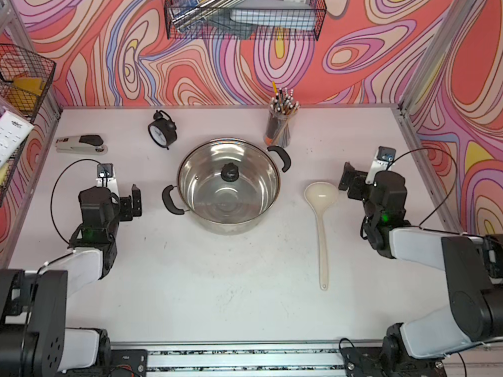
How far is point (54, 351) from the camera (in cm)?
45.4
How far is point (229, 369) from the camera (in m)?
0.76
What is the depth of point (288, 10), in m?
0.89
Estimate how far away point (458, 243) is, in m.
0.49
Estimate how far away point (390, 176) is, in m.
0.74
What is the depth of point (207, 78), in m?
1.19
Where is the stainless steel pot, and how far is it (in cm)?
(227, 187), 103.2 cm
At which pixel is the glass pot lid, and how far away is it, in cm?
(228, 180), 88.4 cm
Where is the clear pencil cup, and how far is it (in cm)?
(283, 104), 100.6 cm
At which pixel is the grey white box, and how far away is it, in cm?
(275, 5), 89.1 cm
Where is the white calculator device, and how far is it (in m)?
(2, 141), 0.696 m
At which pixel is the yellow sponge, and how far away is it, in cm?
(25, 91), 79.0 cm
